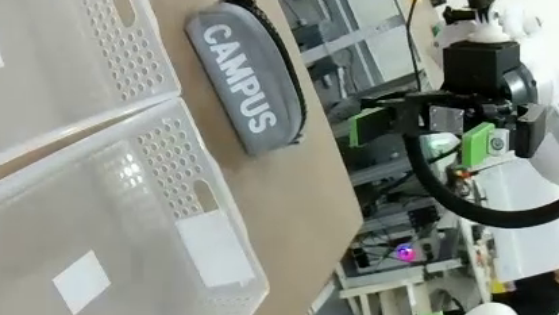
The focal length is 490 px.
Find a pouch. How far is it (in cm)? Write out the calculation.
Pixel: (247, 79)
Edge pixels: (217, 3), (288, 145)
Apparent size = sqrt((288 - 217)**2 + (145 - 3)**2) = 159 px
Actual size ~ 20.8 cm
Depth = focal length * actual size / apparent size = 490 * 20.8 / 159 = 64.1 cm
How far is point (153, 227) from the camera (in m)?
0.50
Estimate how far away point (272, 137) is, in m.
0.65
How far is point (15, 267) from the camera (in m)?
0.36
